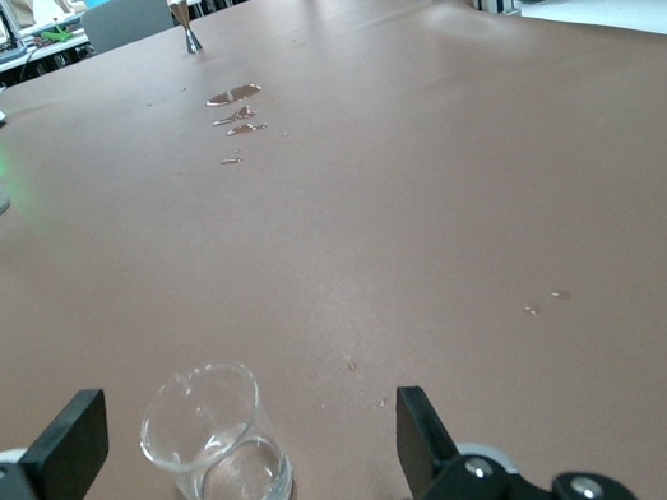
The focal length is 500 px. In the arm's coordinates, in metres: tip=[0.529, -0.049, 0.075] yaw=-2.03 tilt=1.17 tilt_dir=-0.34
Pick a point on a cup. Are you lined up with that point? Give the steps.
Cup: pixel (216, 439)
Where the gripper would land, going straight down: below the picture
Error right in the picture ~ -0.049 m
Error up in the picture ~ 0.049 m
Picture right, in the arm's axes = (cos(yaw), sin(yaw)) = (cos(-2.03), sin(-2.03)) = (-0.443, -0.896)
Picture up, in the arm's axes = (-sin(yaw), cos(yaw)) = (0.896, -0.443)
Move = error right * picture right + error up * picture up = -0.049 * (-0.443, -0.896) + 0.049 * (0.896, -0.443) = (0.066, 0.022) m
New position = tip + move = (0.529, -0.049) + (0.066, 0.022) = (0.595, -0.027) m
Distance to move = sqrt(0.066**2 + 0.022**2) = 0.070 m
Lined up (within 0.02 m)? 0.070 >= 0.02, so no
